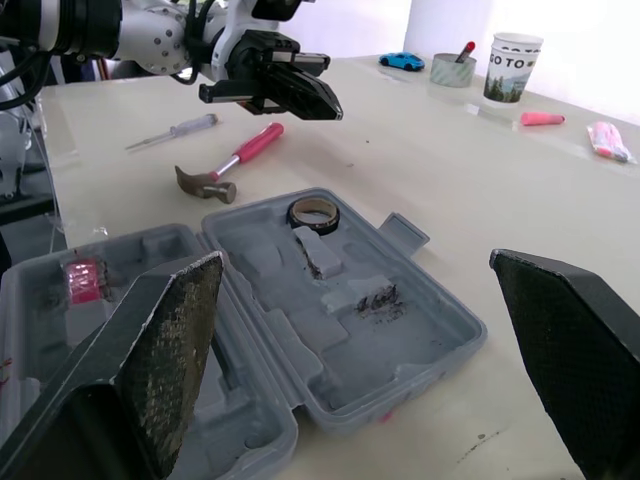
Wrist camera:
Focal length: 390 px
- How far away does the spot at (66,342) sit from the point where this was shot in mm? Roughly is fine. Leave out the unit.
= 229
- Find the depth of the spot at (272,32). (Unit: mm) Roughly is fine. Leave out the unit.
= 312
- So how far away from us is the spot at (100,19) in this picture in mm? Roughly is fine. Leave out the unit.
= 302
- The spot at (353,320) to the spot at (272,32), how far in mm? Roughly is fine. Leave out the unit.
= 233
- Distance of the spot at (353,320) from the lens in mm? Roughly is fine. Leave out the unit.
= 251
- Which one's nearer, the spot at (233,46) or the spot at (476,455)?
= spot at (476,455)
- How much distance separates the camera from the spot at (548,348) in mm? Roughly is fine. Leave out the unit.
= 77
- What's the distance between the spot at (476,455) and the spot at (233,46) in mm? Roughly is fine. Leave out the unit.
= 322
